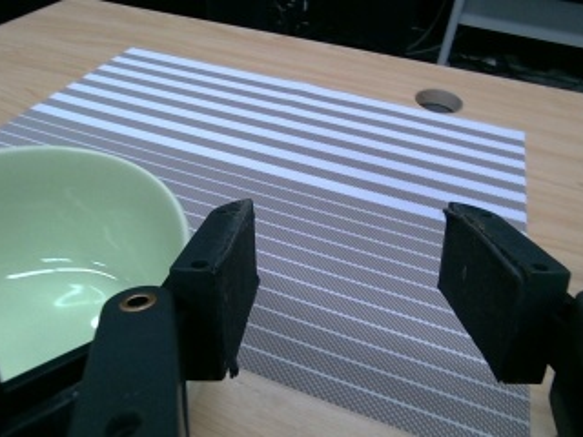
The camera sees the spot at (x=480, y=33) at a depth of 187 cm.
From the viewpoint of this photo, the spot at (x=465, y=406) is 20 cm away.
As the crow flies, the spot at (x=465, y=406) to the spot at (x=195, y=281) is 19 cm.
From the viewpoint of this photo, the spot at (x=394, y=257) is 26 cm away.
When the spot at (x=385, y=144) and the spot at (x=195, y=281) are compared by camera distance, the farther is the spot at (x=385, y=144).
